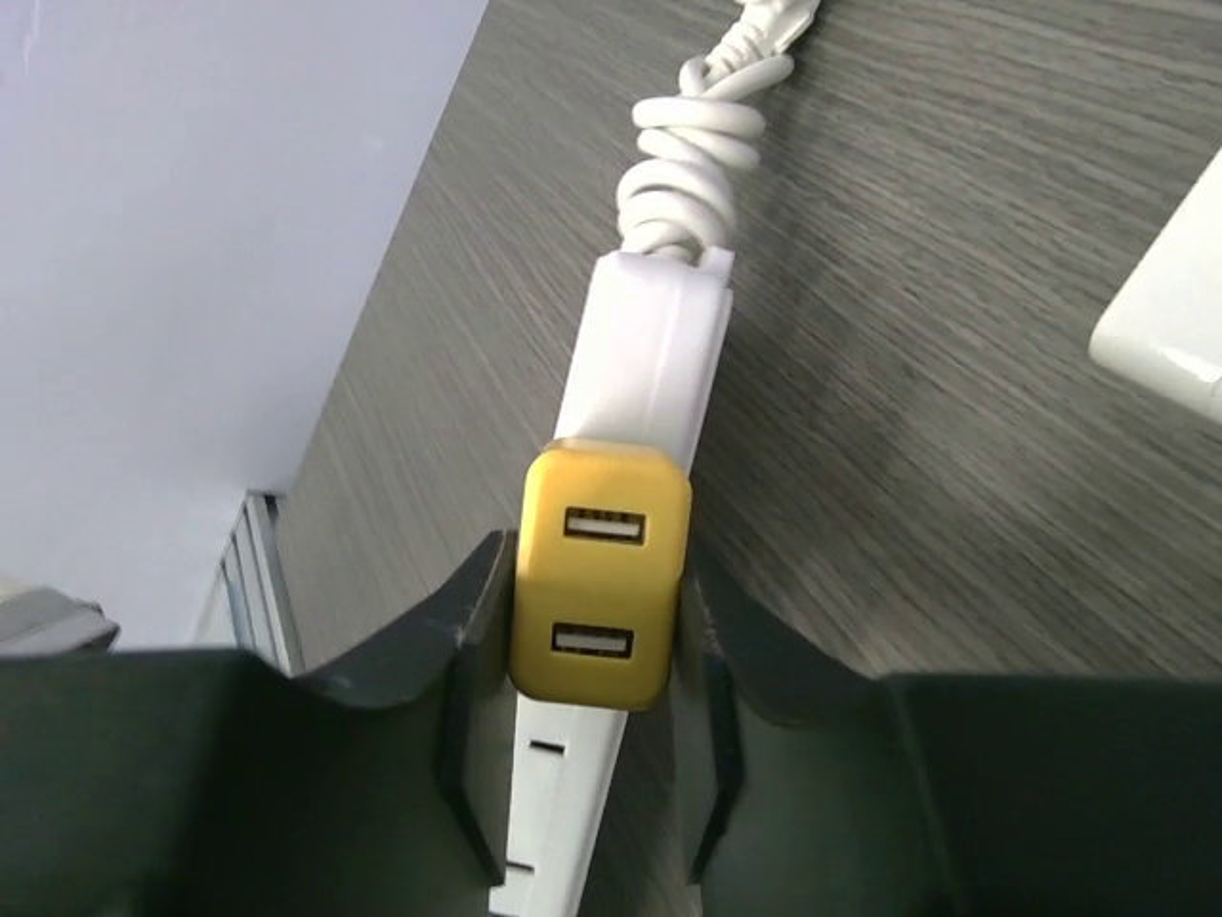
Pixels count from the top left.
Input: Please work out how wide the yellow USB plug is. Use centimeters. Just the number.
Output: 2.5
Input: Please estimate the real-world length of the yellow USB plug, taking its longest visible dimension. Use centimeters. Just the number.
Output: 4.1
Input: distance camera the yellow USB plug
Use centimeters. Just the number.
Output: 11.5
